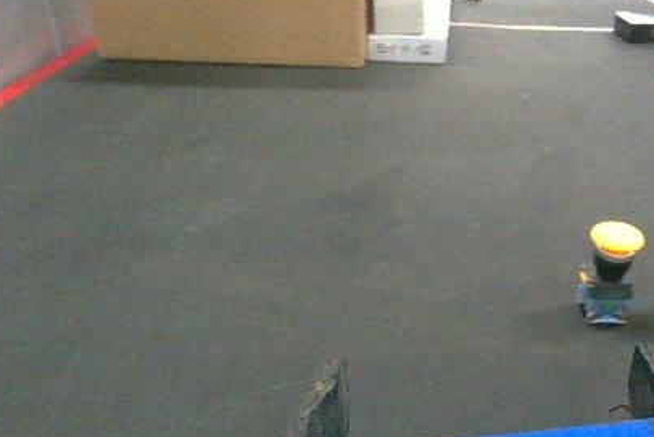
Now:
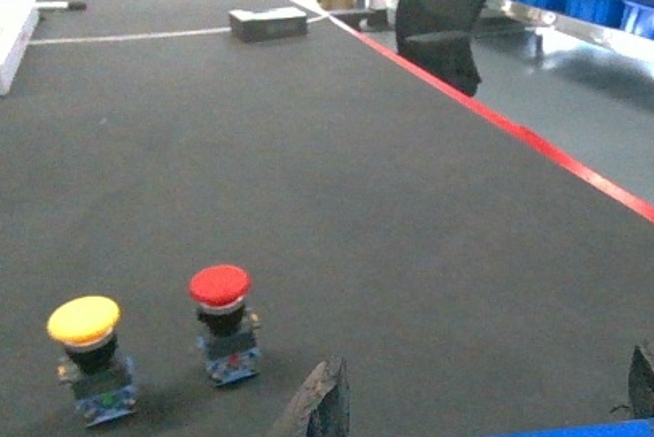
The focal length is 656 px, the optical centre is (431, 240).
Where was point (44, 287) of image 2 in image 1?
[522, 214]
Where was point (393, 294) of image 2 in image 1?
out of view
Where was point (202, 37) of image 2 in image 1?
[589, 34]
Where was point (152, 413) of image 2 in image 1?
[636, 327]
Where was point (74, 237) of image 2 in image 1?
[531, 182]
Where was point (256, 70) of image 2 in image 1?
[648, 68]
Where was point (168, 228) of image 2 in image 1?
[606, 189]
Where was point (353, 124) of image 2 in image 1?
out of view
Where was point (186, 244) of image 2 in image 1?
[625, 205]
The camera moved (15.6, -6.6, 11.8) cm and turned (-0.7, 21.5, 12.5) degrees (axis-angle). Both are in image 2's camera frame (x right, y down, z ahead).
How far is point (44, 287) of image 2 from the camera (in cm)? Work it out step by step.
Same point in image 1: (522, 214)
Lens distortion: small
Corrected for the turn = (522, 214) rotated by (0.7, -21.5, -12.5) degrees = (265, 213)
Disparity in x = 265 − 44 = 221 px
Pixels from centre = 265 − 431 = -166 px
Depth = (focal length × move right − pixels from centre × move ahead) / disparity = (656 × 15.6 − (-166) × 11.8) / 221 = (10233.6 − (-1958.8)) / 221 = 12192.4 / 221 = 55.2 cm
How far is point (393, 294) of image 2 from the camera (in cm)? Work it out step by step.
Same point in image 1: out of view, so can't triangulate
Depth ≈ 55.2 cm
